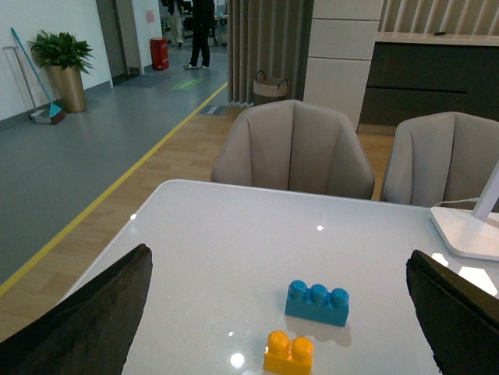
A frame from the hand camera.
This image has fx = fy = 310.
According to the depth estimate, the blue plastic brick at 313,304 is 47 centimeters from the camera.
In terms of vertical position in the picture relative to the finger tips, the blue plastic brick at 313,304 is further down.
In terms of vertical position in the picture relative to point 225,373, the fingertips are further up.
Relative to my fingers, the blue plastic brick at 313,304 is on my right.
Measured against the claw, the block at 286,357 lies right.
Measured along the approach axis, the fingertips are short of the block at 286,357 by 16 centimeters.
